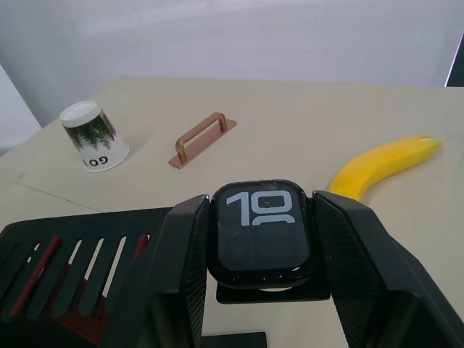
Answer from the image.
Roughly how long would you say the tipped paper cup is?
about 114 mm
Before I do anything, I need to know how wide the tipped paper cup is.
about 63 mm
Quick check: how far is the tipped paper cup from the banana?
about 396 mm
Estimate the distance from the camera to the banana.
about 320 mm
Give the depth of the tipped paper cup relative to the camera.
about 428 mm
